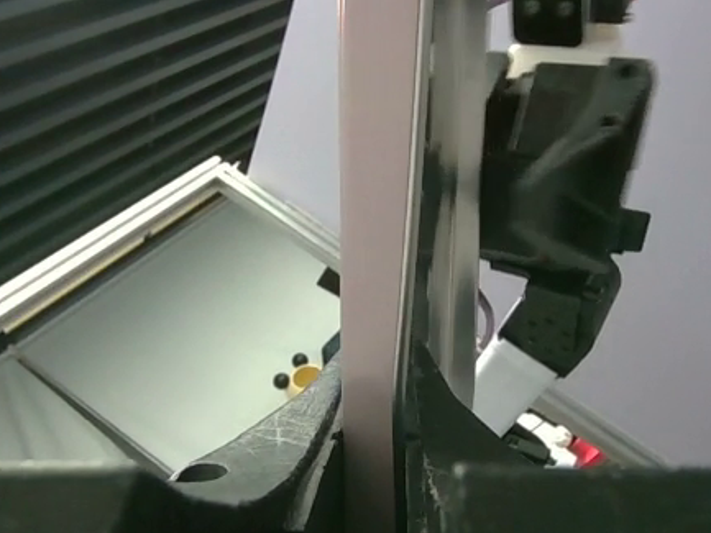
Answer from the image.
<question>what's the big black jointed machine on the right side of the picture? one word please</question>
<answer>robot</answer>
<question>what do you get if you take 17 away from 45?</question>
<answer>45 minus 17 is 28.</answer>
<question>Compute the depth of the point located at (383, 128) in camera coordinates. Measure in millimeters.</question>
<answer>93 mm.</answer>
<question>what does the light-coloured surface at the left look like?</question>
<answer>a pale, flat panel with a raised frame</answer>
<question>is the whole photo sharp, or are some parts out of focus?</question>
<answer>some parts are blurry</answer>
<question>Tell me the distance from the viewpoint to the spot at (623, 343). Measure in millimeters.</question>
<answer>793 mm.</answer>
<question>From where this photo was taken, how far away is the spot at (109, 276) (millimeters)?</question>
<answer>3917 mm.</answer>
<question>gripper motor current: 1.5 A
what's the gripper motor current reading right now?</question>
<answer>the gripper motor current is 1.5 A.</answer>
<question>I want to know how far the spot at (539, 279) is from the camera. Measure in millimeters.</question>
<answer>409 mm.</answer>
